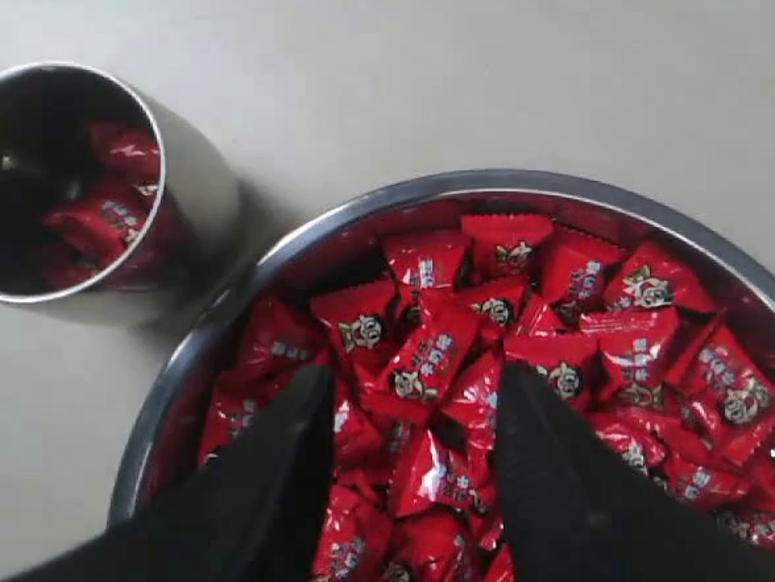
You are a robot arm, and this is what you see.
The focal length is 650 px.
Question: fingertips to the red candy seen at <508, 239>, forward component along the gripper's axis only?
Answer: 9.5 cm

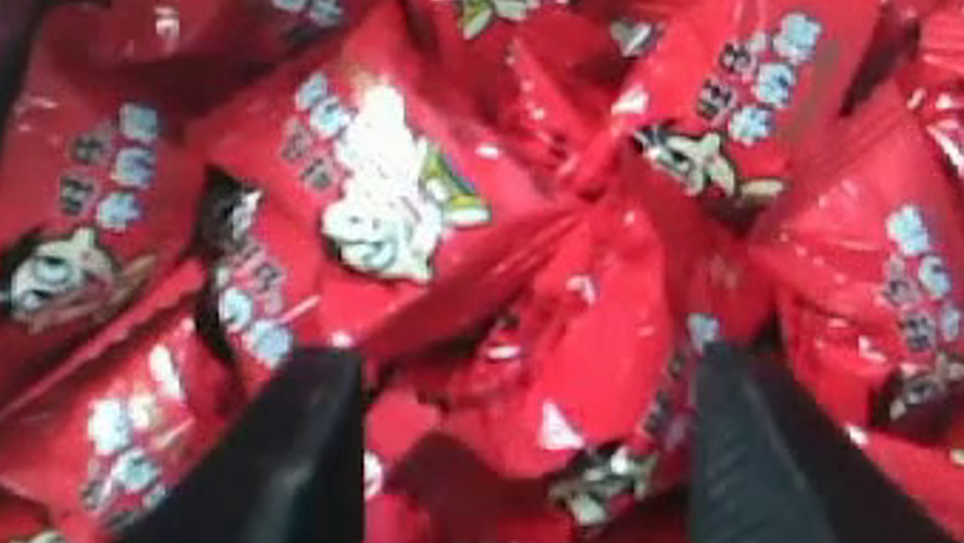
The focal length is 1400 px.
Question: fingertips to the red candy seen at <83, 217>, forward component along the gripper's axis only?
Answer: 3.1 cm

